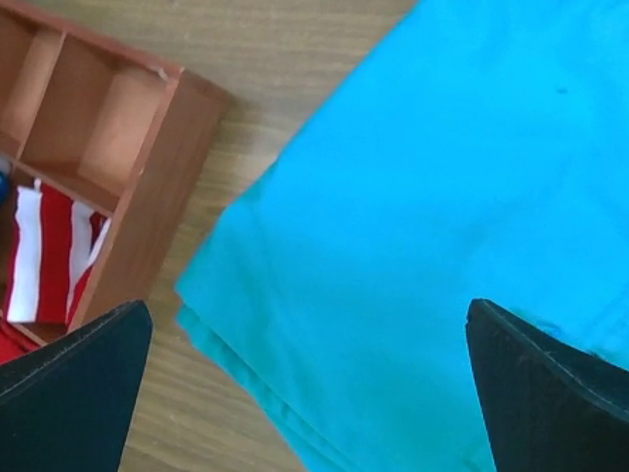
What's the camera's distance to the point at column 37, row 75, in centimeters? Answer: 39.2 cm
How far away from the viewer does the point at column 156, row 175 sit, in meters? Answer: 0.307 m
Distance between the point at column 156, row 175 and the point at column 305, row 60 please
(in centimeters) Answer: 10.6 cm
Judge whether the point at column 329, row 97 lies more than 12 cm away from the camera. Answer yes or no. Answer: yes
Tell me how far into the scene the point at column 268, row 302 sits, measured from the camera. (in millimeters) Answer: 285 mm
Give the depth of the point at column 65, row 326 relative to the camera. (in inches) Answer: 13.0 in
